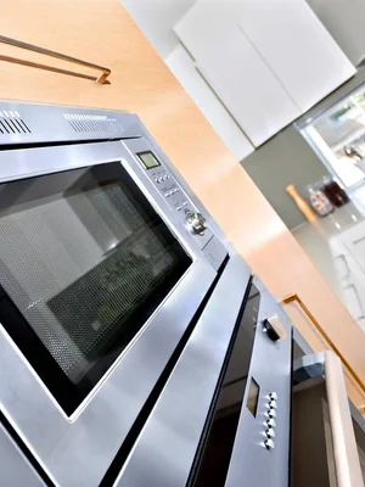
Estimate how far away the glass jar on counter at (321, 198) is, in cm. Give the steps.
Edge pixels: (309, 186), (328, 214)
Physical size ≈ 21.4 cm
Apparent size = √((328 - 309)² + (214 - 186)²) = 34 px
Focal length ≈ 510 px
Depth = focal length · physical size / apparent size = 510 · 21.4 / 34 = 321.0 cm
